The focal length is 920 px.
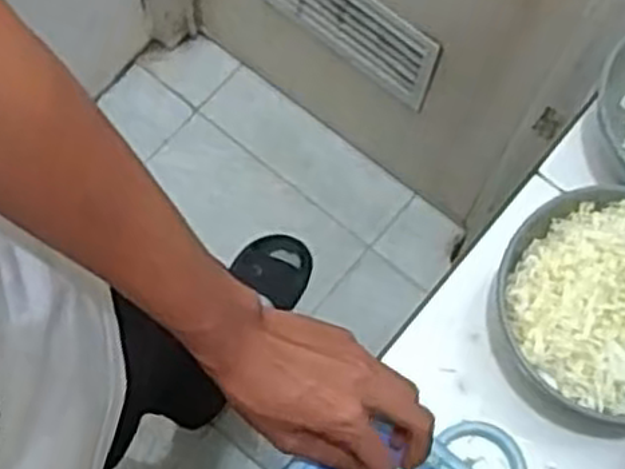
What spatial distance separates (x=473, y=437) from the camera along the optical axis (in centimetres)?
64.7

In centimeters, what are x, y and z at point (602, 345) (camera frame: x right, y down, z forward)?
(19.4, 7.5, 62.1)

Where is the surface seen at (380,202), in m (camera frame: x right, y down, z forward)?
(0.115, -0.054, 1.562)

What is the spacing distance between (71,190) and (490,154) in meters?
0.92

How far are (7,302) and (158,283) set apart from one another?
0.08 metres

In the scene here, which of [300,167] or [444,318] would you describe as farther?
[300,167]

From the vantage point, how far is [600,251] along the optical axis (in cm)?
62.8

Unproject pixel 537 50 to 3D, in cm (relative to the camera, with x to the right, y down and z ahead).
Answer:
(24.9, -20.4, 103.4)

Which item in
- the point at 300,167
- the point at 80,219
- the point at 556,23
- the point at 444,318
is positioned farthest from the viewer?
the point at 300,167

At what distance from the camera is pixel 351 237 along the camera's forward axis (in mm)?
1554

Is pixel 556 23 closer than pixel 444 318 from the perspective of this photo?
No

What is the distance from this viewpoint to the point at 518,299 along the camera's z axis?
62.6 centimetres

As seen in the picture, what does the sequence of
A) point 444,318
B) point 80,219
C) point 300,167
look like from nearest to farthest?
point 80,219
point 444,318
point 300,167

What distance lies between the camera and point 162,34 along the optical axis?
64.84 inches

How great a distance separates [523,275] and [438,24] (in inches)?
23.57

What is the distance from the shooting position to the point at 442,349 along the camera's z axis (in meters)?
0.67

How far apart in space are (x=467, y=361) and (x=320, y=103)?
3.166 ft

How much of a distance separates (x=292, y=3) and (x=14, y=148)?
1.05 metres

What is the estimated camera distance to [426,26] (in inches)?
46.35

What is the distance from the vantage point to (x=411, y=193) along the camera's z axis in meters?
1.57

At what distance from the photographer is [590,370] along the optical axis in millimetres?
616
